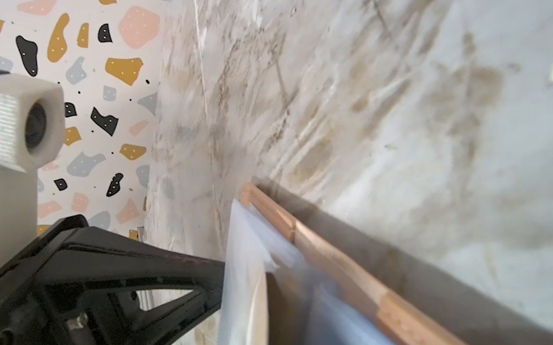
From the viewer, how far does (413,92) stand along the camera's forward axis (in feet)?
0.28

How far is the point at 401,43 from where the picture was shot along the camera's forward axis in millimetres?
90

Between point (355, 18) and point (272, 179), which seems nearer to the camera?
point (355, 18)

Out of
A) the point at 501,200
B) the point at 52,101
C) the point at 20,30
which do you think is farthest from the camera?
the point at 20,30

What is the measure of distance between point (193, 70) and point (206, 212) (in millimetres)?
125

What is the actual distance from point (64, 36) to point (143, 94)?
130 mm

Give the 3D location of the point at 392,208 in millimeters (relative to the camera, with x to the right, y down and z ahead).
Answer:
(28, 8, 87)

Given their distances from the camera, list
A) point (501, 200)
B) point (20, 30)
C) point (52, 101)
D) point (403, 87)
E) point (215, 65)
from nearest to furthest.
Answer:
point (501, 200) → point (403, 87) → point (52, 101) → point (215, 65) → point (20, 30)

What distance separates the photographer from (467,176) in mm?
71

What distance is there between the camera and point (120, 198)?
603 millimetres

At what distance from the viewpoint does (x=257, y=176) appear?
0.16 metres

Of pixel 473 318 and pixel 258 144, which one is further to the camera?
pixel 258 144

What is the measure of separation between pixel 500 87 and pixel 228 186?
148 mm

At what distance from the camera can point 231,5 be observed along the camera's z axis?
0.22 meters

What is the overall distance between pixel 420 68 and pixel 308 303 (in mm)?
66

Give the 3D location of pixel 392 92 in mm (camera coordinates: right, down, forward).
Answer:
(29, -18, 91)

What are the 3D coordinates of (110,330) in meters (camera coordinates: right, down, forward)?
(-0.075, 0.066, 0.153)

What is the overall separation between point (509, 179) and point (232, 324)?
0.12m

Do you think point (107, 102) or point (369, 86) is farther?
point (107, 102)

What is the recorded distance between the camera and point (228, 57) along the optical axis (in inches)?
8.49

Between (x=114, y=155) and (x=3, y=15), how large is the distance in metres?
0.23

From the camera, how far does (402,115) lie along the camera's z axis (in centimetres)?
8.7

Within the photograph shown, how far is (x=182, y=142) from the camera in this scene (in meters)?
0.33
